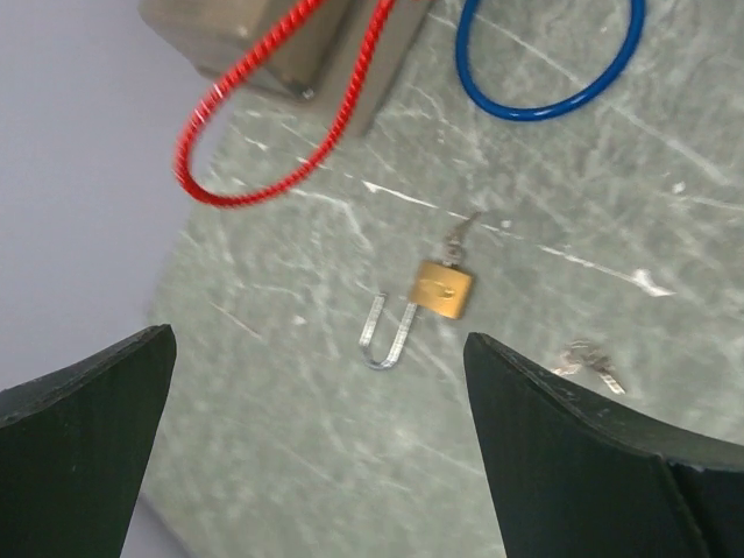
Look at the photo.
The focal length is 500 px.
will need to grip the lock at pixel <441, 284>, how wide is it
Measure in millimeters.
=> Just about 56 mm.
